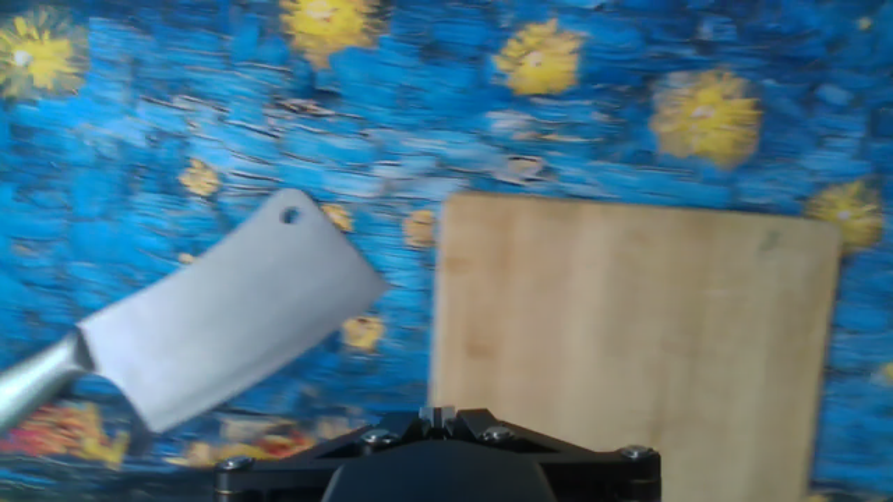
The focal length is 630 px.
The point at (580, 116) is 0.0 cm above the tabletop.
